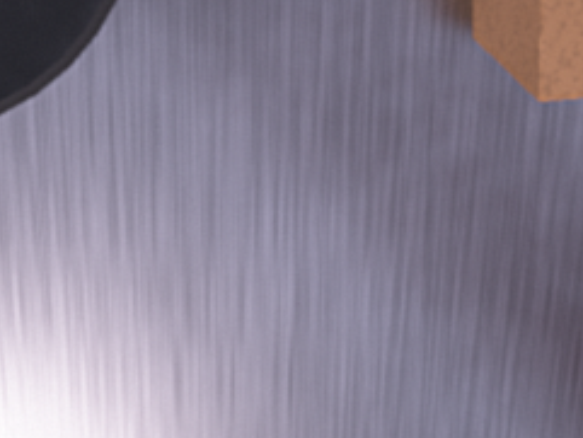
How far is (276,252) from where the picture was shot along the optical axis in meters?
0.322

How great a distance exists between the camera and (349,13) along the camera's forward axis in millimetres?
298

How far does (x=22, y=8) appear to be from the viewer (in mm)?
279

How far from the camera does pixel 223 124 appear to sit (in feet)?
1.005

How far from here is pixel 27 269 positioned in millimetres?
317

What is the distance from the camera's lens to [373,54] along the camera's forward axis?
0.303 meters

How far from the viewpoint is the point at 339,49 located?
30.1 cm

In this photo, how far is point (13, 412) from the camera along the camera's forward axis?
33.4 cm

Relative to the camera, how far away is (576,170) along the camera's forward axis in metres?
0.321
